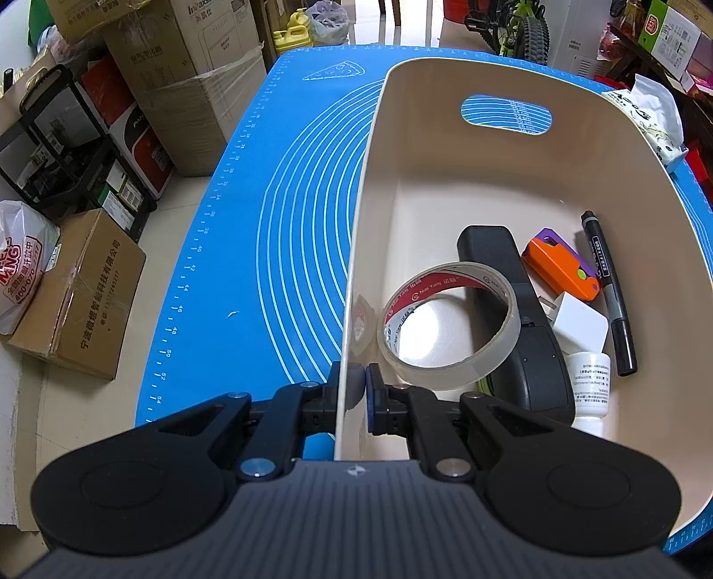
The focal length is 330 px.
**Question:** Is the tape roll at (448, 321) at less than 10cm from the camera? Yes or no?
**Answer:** no

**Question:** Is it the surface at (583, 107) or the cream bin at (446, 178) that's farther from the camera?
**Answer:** cream bin at (446, 178)

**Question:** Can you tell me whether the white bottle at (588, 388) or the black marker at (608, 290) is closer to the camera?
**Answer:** white bottle

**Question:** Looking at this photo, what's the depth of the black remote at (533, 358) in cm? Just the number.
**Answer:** 17.0

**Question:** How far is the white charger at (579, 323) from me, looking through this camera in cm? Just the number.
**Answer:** 19.7

